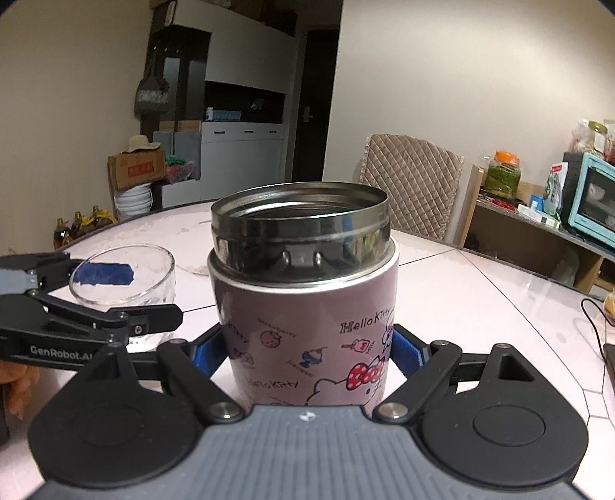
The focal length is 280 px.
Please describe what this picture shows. A black gripper is positioned around a pink Hello Kitty container with a metallic top on a white table, with a clear glass vessel to the left and a chair, cabinets and shelves in the background.
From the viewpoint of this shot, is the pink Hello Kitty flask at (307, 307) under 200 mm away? yes
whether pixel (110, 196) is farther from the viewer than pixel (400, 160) yes
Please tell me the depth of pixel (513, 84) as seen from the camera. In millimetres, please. 784
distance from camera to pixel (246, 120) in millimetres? 2440
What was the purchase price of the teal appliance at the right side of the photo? The photo cannot show this.
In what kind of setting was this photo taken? An indoor room, apparently in a home.
